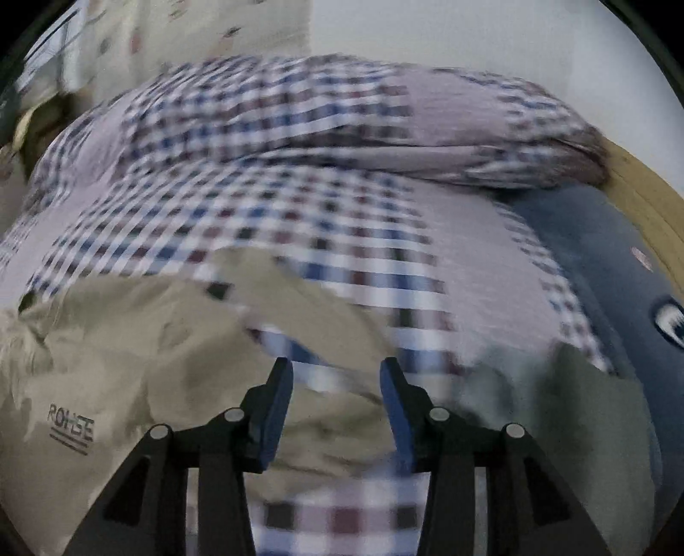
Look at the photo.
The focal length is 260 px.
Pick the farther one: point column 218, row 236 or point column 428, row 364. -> point column 218, row 236
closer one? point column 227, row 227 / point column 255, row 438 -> point column 255, row 438
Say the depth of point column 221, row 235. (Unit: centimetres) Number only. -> 30.9
